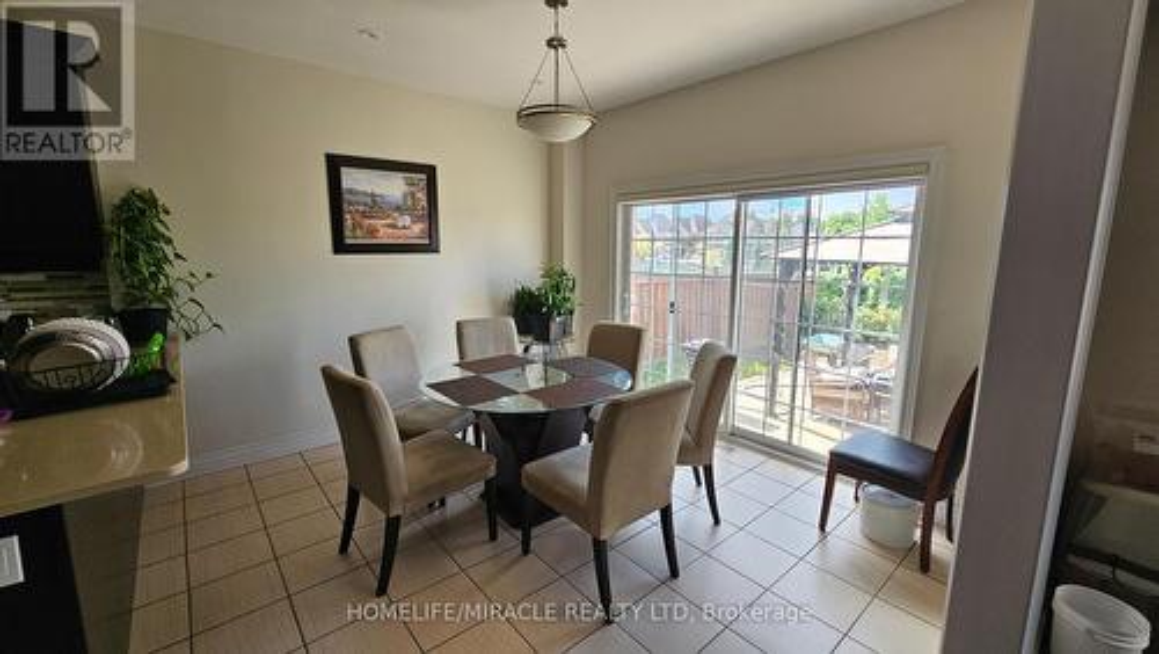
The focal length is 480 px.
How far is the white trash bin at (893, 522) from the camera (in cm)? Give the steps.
Edges: (888, 490), (888, 549)
Actual size ≈ 29.1 cm
Size in the image = 549 − 490 = 59 px
Distance = focal length × actual size ÷ size in the image = 480 × 29.1 ÷ 59 = 236.7 cm
